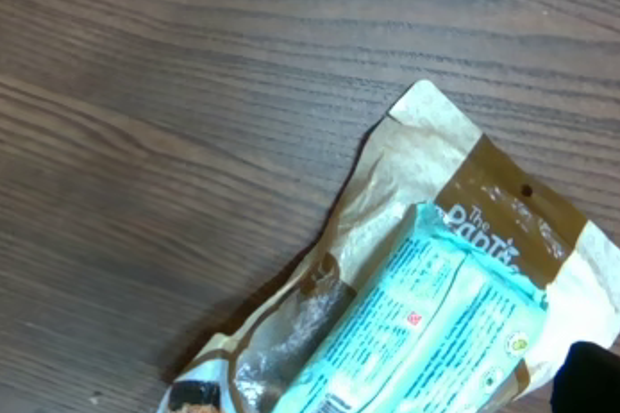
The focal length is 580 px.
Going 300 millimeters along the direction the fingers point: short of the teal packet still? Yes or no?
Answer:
no
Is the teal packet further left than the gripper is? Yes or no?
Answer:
no
